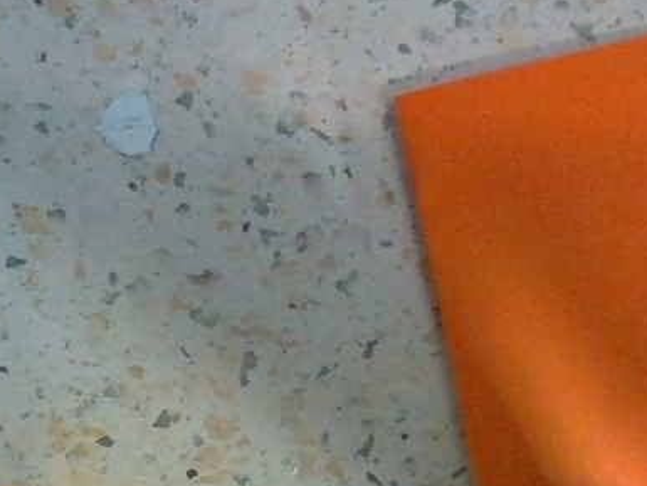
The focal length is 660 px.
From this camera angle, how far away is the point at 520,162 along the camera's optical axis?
3.66 inches

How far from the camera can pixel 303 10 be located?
0.089 meters

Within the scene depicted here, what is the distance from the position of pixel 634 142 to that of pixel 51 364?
0.087 m

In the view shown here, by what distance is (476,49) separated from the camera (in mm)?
92

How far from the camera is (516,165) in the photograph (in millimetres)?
93

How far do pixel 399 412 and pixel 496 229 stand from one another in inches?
1.15

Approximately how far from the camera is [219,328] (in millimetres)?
90

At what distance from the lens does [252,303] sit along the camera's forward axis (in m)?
0.090

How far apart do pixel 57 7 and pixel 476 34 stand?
0.056 m

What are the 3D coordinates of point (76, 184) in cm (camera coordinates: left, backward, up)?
(3.3, -8.7, 0.8)

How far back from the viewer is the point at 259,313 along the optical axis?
0.296 feet

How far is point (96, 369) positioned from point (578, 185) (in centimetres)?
7.2

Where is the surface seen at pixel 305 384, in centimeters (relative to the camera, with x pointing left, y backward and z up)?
(0.3, -9.1, -2.0)

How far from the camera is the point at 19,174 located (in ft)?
0.282

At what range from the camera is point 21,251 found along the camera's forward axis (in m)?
0.086

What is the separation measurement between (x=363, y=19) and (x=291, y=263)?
0.112ft

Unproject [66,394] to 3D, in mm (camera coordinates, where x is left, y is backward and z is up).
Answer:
(36, -88, -21)

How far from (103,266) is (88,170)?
0.013 meters
